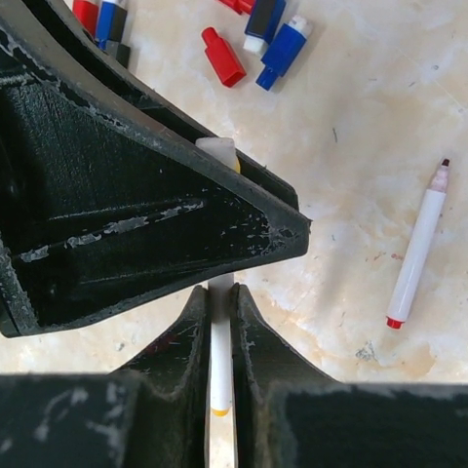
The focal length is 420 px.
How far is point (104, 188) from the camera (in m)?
0.106
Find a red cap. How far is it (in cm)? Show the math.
Pixel: (228, 68)
Opposite edges: (206, 28), (236, 82)
Size in pixels = sqrt((236 - 206)^2 + (82 - 28)^2) = 62 px
Real size ≈ 3.6 cm
Distance = focal length * real size / size in pixels = 420 * 3.6 / 62 = 24.4 cm
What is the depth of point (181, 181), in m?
0.109
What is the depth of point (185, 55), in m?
0.259
